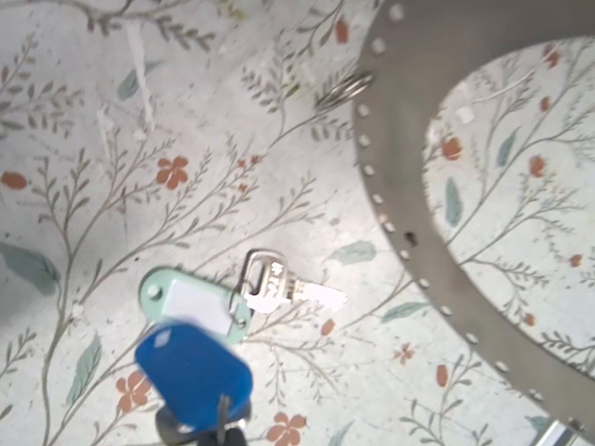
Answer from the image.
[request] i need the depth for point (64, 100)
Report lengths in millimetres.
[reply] 157 millimetres
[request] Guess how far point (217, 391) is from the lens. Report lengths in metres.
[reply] 0.115 metres
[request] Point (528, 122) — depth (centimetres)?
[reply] 25.9 centimetres
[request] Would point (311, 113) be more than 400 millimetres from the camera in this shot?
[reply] Nope
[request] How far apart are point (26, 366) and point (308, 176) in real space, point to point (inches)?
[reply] 5.6 inches
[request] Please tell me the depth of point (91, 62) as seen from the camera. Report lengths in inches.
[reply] 6.3 inches
